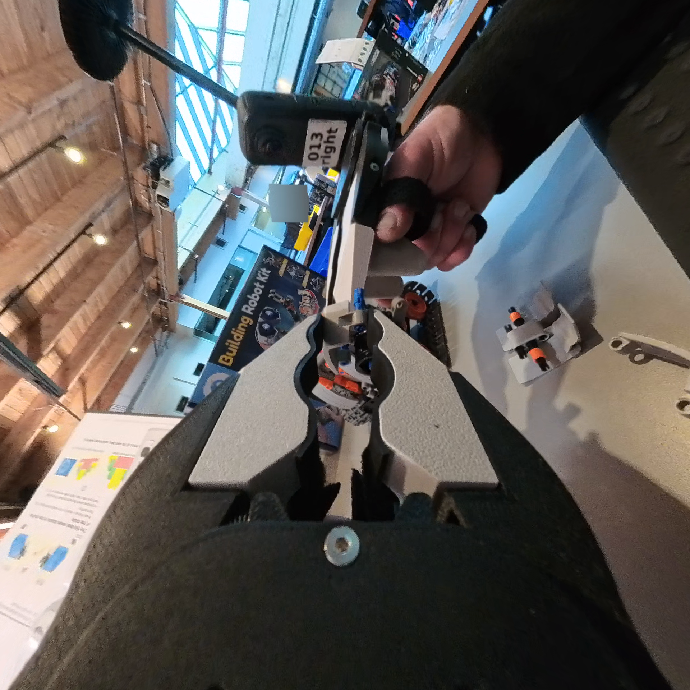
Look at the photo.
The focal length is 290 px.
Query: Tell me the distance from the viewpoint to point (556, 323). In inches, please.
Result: 7.5 inches
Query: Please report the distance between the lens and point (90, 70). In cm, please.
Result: 116.7 centimetres
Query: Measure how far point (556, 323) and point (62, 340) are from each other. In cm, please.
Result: 613.2 centimetres
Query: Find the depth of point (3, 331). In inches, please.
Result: 130.0 inches
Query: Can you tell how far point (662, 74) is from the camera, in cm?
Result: 17.8 centimetres
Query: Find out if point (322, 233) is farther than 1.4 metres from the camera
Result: yes
